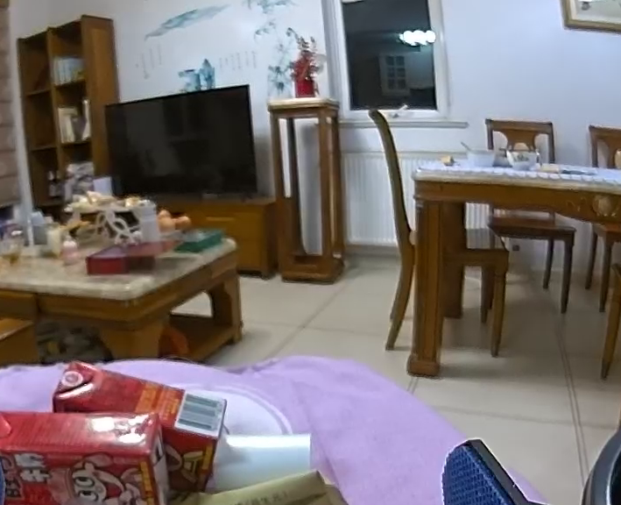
- what is distance of the surface at <130, 31> to the camera
In centimeters, please. Use a full sentence.
- Measured from the camera, the surface at <130, 31> is 391 cm away.
- Does the surface at <379, 15> fall at a range of less than 700 cm from the camera? Yes or no?
- Yes.
- Who's closer to the camera, the surface at <80, 272> or the surface at <617, 109>? Use a full sentence.
- Measured from the camera, the closer of the surface at <80, 272> and the surface at <617, 109> is the surface at <80, 272>.
- From the camera, how far is the surface at <512, 1> (centimeters)? Tell me briefly.
- The surface at <512, 1> sits 300 cm from the camera.
- Give the depth of the surface at <320, 114> relative to the camera. In centimeters, please. Tell me briefly.
- The surface at <320, 114> sits 320 cm from the camera.
